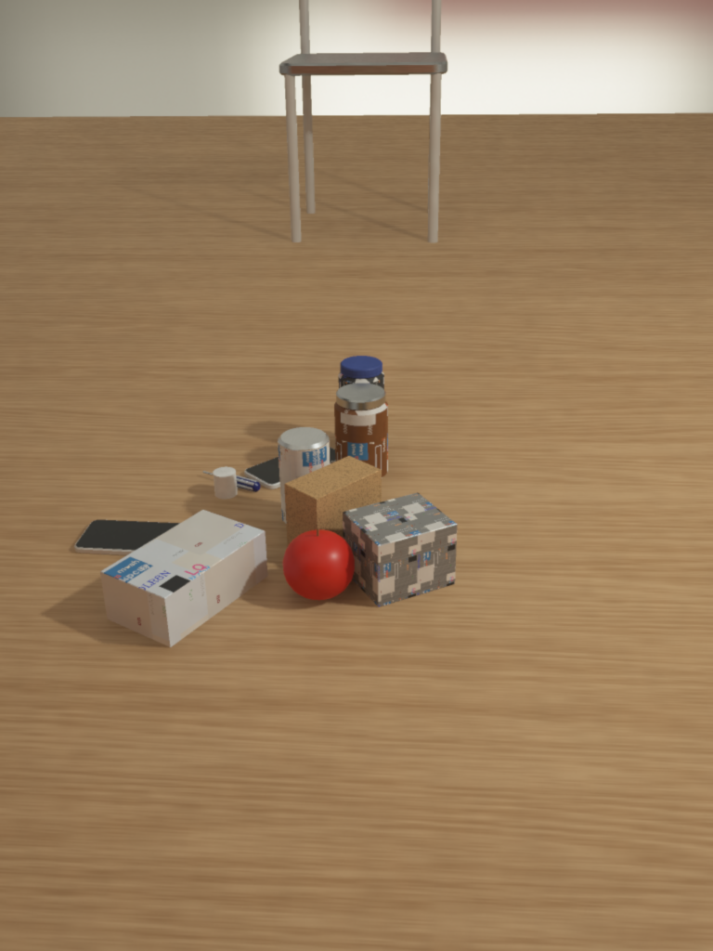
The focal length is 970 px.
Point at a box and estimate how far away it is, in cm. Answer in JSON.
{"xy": [401, 548], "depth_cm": 109.7}
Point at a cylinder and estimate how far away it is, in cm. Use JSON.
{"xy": [225, 482], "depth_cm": 134.8}
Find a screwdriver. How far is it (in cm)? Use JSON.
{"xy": [244, 483], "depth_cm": 137.4}
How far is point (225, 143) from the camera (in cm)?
443.2
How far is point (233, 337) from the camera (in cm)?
198.3
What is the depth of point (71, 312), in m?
2.15
